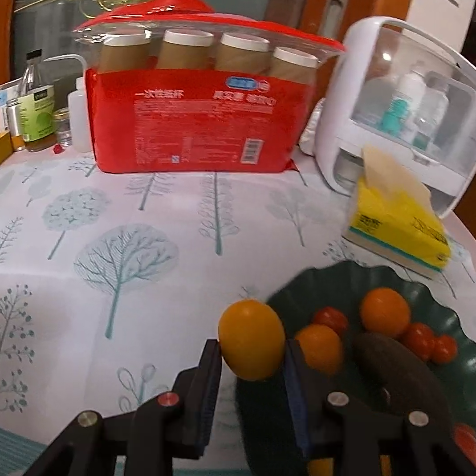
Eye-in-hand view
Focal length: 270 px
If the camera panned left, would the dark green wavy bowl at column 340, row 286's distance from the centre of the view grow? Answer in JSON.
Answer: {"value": "yes"}
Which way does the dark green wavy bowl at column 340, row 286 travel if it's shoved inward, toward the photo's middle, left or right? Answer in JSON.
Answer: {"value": "left"}
